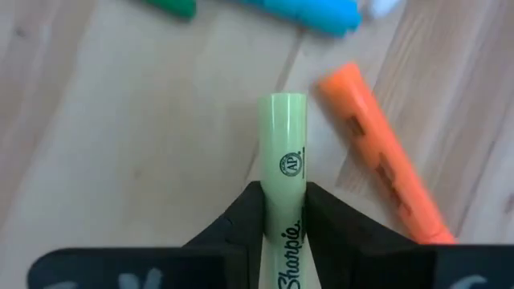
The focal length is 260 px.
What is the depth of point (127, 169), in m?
0.123
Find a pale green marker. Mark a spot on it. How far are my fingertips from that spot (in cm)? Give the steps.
Where the fingertips would meet: at (283, 190), depth ≈ 10.9 cm
Pale green marker: at (283, 107), depth ≈ 8.9 cm
Forward = object depth − fingertip depth = 8.9 − 10.9 = -2.0 cm
Right of the fingertips ≈ -0.2 cm
Down from the fingertips ≈ -3.1 cm
Total distance = √(forward² + right² + down²) = √((-2.0)² + (-0.2)² + (-3.1)²) = 3.7 cm
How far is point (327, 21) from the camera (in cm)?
11.6
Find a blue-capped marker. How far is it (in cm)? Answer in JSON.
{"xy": [331, 16], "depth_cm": 11.6}
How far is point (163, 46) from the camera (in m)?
0.122
